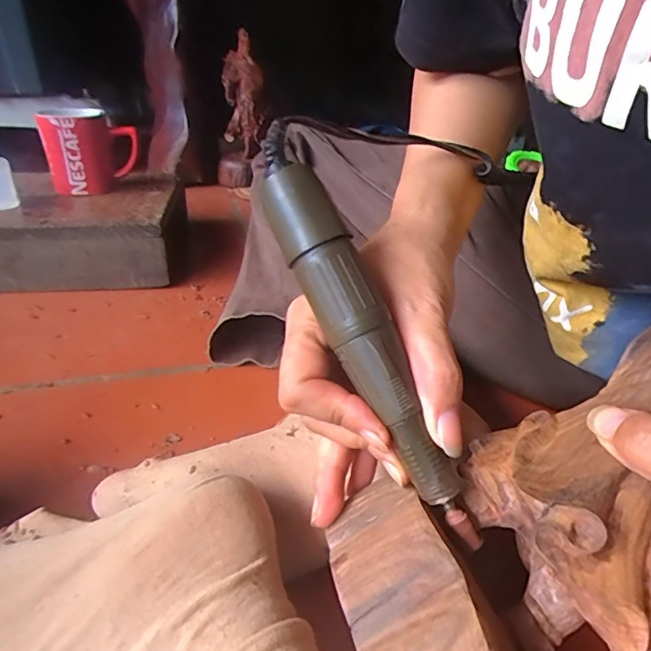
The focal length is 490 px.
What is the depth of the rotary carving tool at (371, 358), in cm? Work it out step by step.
Edges: (405, 136), (472, 549)
Physical size across the line of sight ≈ 16.5 cm
Apparent size = sqrt((472 - 405)^2 + (549 - 136)^2) = 418 px
Distance = focal length * physical size / apparent size = 490 * 16.5 / 418 = 19.3 cm
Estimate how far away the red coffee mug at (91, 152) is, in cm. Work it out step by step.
Edges: (40, 142), (139, 142)
Physical size across the line of sight ≈ 12.5 cm
Apparent size = 139 - 40 = 99 px
Distance = focal length * physical size / apparent size = 490 * 12.5 / 99 = 61.9 cm
